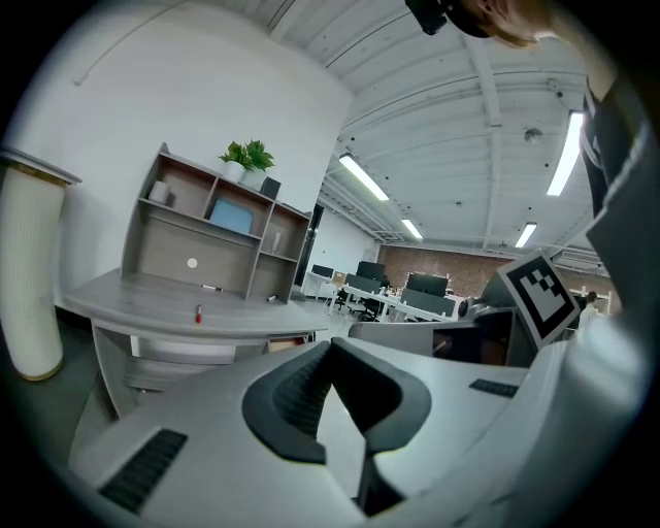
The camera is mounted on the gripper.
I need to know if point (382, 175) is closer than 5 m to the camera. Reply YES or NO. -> YES
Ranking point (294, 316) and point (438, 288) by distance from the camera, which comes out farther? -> Point (438, 288)
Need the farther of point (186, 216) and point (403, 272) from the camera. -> Point (403, 272)
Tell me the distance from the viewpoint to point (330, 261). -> ~4.6 m
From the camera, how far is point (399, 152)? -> ~1.9 m
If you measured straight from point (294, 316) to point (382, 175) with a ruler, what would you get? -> ~2.8 m
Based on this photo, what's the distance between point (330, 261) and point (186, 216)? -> ~4.1 m
